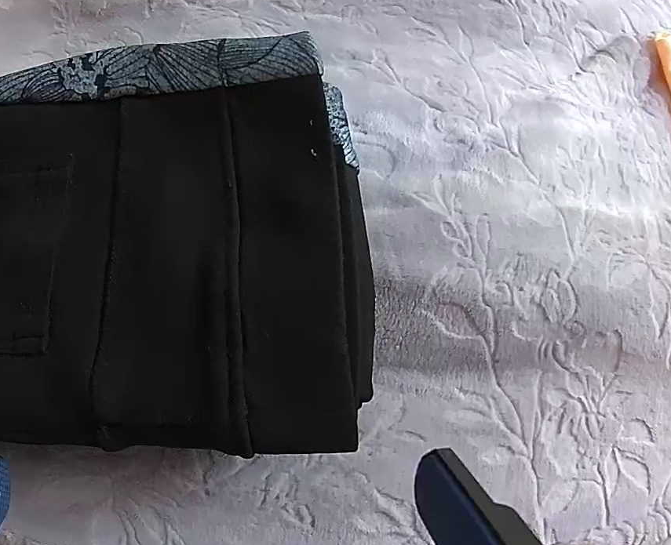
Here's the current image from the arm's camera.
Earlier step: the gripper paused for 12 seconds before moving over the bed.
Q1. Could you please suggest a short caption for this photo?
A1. Folded garment on a bedspread

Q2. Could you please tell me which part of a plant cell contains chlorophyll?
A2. The chloroplast

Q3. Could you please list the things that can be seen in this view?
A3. There is a folded black garment with a blue-grey patterned band, a pale embossed cover, a dark gripper finger, a bit of something blue at the left edge and a bit of something orange at the right edge.

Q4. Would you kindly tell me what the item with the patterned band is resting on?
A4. It is resting on a pale fabric cover with a raised leafy pattern.

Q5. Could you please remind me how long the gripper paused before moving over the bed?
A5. The gripper paused for 12 seconds.

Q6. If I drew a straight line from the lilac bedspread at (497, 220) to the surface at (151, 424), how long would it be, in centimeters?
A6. 20.8

